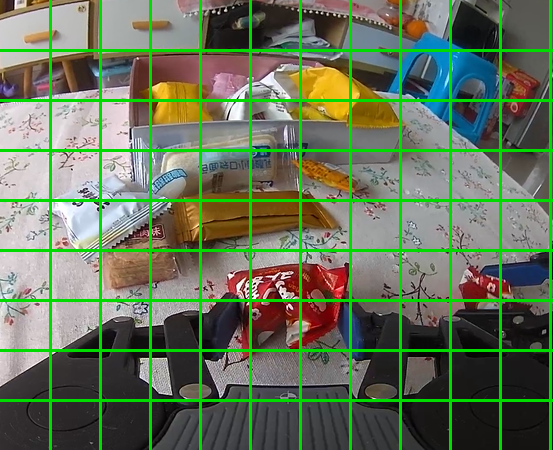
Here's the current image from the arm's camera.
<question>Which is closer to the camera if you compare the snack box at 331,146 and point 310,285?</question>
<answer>Point 310,285, by the look of it.</answer>
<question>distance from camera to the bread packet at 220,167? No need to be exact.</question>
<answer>Close to 0.21 metres.</answer>
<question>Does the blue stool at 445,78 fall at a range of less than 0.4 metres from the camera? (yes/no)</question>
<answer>No.</answer>
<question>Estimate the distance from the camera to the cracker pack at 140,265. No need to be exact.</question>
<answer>About 0.16 metres from the camera.</answer>
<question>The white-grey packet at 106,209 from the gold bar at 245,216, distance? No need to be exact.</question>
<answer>0.09 metres or so.</answer>
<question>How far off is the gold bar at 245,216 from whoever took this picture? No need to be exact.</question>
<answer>0.20 metres from the camera.</answer>
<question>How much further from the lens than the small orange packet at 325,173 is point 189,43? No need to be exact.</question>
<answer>0.70 metres, approximately.</answer>
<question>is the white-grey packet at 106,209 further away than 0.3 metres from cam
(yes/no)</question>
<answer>No.</answer>
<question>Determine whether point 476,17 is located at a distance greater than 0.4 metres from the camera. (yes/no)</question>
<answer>Yes.</answer>
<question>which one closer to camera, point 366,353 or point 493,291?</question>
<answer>That would be point 366,353.</answer>
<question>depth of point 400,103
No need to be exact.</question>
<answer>Close to 0.51 metres.</answer>
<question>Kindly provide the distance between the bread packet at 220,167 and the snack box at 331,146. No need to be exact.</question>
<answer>~0.11 metres</answer>
